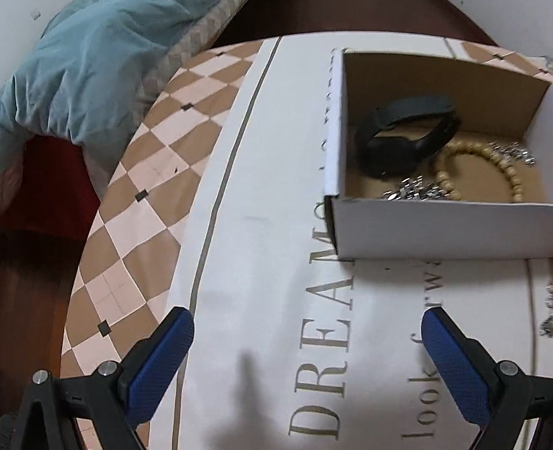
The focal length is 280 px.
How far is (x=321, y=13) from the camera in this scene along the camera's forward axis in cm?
132.8

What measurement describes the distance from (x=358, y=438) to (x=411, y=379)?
1.81 inches

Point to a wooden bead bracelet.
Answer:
(504, 167)

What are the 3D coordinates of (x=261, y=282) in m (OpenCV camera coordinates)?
(-0.010, 0.036, 0.174)

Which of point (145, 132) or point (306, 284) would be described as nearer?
point (306, 284)

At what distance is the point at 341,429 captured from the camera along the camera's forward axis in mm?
121

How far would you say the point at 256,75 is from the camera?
0.945 feet

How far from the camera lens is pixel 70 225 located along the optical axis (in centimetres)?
50.7

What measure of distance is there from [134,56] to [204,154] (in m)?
0.228

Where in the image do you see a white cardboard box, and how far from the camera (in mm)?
(463,228), 111 mm

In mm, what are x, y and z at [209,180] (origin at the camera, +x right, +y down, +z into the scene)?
(-55, -36, 224)

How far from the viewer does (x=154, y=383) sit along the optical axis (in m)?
0.075

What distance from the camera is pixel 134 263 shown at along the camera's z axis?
20.5cm

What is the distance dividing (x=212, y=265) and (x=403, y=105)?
163 mm

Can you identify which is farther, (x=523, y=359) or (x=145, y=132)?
(x=145, y=132)

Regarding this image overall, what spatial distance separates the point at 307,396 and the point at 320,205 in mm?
124

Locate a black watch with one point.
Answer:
[408,133]

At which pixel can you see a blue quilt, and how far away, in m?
(113,37), 0.271 m

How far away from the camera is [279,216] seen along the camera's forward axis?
193mm

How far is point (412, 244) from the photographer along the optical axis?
0.136 metres

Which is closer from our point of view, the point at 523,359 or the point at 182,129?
the point at 523,359
